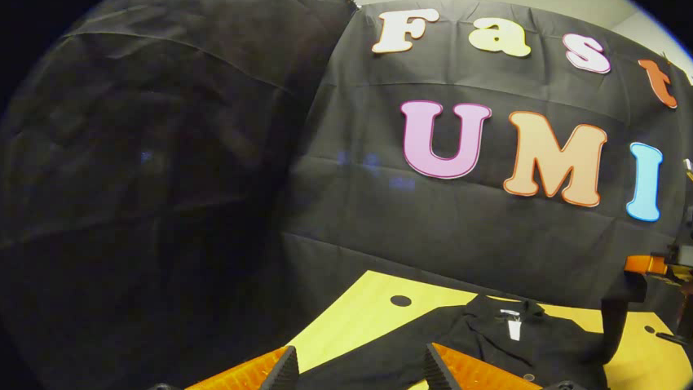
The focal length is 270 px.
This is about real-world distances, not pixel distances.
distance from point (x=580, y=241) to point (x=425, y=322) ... 24.4 inches
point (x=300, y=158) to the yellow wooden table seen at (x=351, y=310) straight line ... 28.1 inches
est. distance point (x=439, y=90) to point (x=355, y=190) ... 20.8 inches
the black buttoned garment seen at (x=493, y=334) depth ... 15.5 inches
